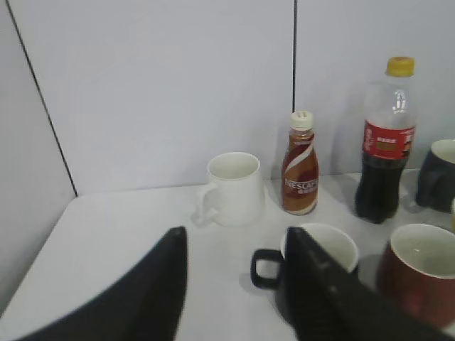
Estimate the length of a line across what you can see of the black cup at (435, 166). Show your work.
True size ~ 10.9 cm
Edges: (435, 142), (435, 209)
Size in the image = 209 - 142 = 67 px
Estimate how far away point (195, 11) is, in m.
0.498
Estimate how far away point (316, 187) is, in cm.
53.8
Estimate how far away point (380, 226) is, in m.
0.520
